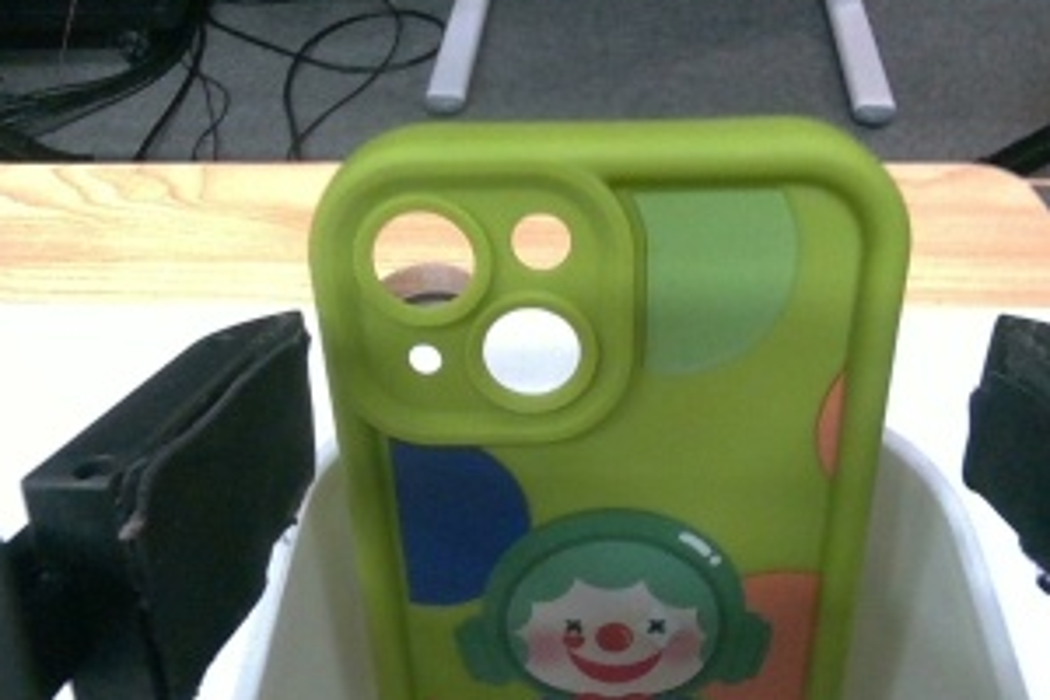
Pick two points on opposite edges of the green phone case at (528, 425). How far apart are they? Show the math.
True size ≈ 7.3 cm
Edges: (337, 425), (880, 425)
Size in pixels = 880 - 337 = 543 px
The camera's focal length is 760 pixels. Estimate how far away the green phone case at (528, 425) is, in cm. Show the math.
Depth = focal length · true size / size in pixels = 760 · 7.3 / 543 = 10.2 cm
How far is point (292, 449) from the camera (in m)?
0.085
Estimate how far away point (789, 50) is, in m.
1.491
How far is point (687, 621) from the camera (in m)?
0.120
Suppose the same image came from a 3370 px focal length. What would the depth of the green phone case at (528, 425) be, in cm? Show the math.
Depth = focal length · true size / size in pixels = 3370 · 7.3 / 543 = 45.3 cm
